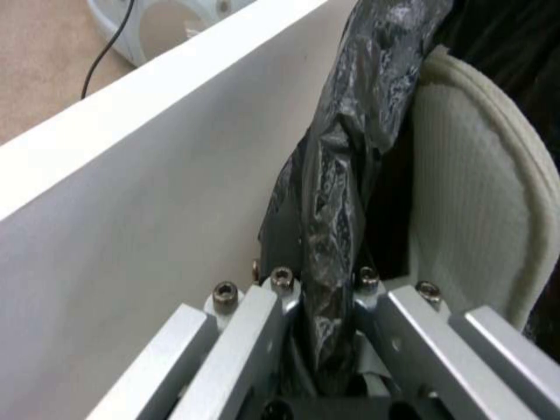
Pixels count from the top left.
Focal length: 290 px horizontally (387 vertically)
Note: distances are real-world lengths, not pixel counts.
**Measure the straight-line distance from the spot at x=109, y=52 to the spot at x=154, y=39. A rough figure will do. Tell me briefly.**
Looks like 280 millimeters.

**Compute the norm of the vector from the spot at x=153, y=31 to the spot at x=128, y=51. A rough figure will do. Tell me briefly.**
About 118 millimeters, straight-line.

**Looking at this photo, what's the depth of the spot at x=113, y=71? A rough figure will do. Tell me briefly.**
I'd say 793 millimeters.

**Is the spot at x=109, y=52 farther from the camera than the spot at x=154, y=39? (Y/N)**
Y.

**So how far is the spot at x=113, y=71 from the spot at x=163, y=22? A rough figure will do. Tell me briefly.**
~261 millimeters

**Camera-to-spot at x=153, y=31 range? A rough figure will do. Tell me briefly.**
The spot at x=153, y=31 sits about 649 millimeters away.

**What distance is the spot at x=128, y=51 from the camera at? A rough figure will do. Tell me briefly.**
I'd estimate 721 millimeters.

